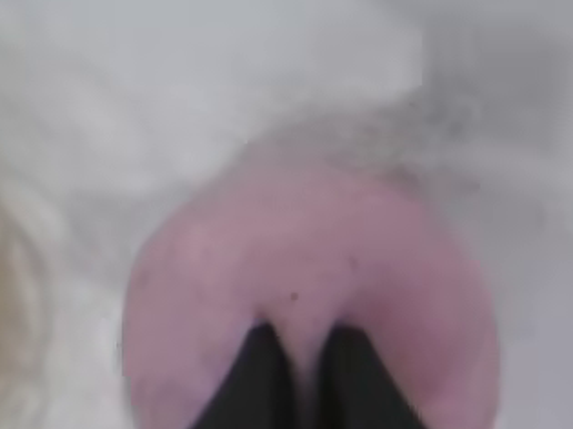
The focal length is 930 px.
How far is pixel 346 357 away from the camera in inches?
4.32

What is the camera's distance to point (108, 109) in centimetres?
22.4

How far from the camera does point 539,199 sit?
219 mm

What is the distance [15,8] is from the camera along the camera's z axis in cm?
22.0
